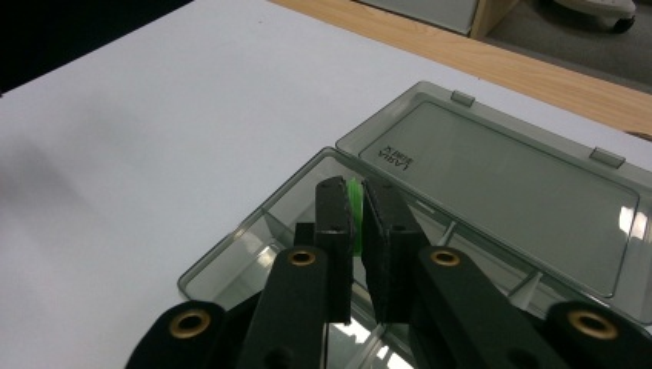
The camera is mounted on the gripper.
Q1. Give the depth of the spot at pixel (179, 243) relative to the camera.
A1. 24.3 centimeters.

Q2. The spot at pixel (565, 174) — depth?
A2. 24.9 centimeters.

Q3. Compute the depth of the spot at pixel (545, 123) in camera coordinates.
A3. 28.2 centimeters.

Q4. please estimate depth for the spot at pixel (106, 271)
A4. 23.5 centimeters.

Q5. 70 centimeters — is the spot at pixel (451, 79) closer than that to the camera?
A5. Yes.

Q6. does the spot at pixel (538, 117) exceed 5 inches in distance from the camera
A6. Yes.

